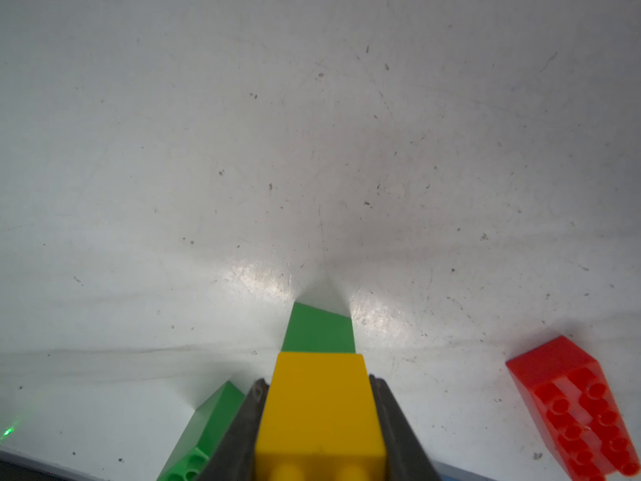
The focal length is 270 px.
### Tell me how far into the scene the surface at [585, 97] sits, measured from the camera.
roughly 4.4 in

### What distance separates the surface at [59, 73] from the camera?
roughly 4.6 in

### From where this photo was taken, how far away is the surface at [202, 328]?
roughly 5.7 in

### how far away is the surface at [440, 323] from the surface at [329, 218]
roughly 3.0 in

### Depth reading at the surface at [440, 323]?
roughly 5.5 in

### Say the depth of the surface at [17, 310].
roughly 5.8 in

